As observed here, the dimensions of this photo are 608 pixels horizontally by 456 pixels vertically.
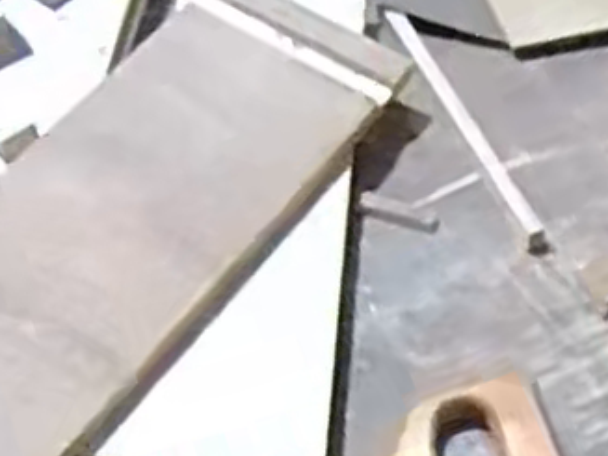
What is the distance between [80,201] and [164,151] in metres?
0.068

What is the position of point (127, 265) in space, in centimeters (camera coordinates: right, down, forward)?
(-10.3, 2.2, 75.3)

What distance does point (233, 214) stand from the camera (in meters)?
0.784

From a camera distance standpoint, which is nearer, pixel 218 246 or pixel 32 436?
pixel 32 436

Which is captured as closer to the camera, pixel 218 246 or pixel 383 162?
pixel 218 246

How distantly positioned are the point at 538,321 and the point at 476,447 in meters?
0.100

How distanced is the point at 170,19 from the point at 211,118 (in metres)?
0.095

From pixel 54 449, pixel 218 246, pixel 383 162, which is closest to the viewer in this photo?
pixel 54 449

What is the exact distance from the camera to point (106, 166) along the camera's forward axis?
2.623 feet

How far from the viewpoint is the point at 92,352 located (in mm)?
720

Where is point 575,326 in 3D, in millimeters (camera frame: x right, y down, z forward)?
(162, 59, 786)

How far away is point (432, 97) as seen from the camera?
0.888m

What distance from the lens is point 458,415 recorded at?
740 millimetres

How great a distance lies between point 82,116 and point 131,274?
0.127 m

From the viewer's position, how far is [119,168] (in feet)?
2.619

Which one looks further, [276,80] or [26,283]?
[276,80]

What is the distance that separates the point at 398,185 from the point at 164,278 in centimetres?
18.1

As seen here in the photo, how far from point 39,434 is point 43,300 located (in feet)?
0.266

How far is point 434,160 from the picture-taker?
87.0 centimetres

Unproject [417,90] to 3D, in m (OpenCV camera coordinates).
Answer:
(0.076, -0.093, 0.882)

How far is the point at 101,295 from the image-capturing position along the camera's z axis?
0.737m

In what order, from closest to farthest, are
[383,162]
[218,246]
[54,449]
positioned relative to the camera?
[54,449], [218,246], [383,162]

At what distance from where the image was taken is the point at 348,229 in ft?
2.667
